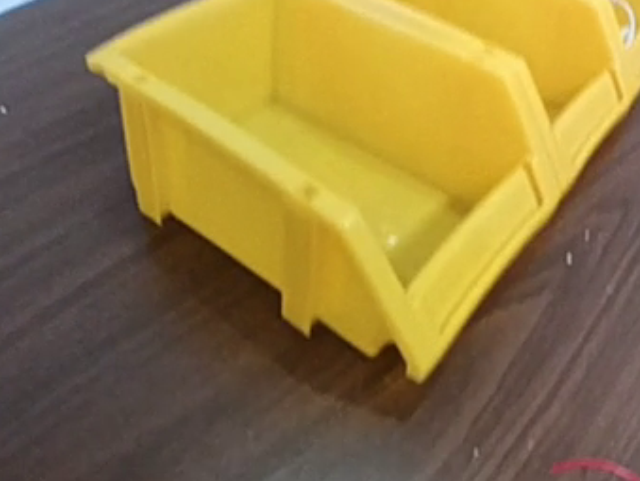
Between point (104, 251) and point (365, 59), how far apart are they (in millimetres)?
151

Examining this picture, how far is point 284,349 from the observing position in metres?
0.25

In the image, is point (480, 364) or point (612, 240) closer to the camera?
point (480, 364)

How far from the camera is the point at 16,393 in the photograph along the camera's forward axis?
0.23 meters

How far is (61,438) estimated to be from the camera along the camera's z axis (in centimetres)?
21.7

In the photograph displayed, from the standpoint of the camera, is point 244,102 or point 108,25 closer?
point 244,102

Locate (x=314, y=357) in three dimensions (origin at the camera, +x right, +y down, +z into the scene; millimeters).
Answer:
(-2, 46, 248)

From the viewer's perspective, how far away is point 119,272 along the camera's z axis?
0.27 meters

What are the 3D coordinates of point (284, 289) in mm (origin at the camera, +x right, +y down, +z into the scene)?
(-14, 19, 242)

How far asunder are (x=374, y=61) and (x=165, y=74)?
0.10 metres

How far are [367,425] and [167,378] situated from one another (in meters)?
0.08

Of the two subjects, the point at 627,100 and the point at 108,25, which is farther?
the point at 108,25

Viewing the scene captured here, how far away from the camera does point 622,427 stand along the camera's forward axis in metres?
0.23

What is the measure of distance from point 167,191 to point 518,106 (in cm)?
15.7

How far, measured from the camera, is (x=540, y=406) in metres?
0.24

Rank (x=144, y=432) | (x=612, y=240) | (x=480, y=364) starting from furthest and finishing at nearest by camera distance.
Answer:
1. (x=612, y=240)
2. (x=480, y=364)
3. (x=144, y=432)

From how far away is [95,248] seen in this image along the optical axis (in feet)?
0.92

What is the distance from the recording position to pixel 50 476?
207mm

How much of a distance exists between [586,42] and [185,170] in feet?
0.78

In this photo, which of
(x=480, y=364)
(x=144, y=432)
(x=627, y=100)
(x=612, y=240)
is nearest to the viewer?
(x=144, y=432)

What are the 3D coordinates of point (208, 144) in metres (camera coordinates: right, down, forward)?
(-0.039, -0.034, 0.220)

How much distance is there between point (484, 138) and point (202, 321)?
0.15 m

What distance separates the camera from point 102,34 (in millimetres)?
407
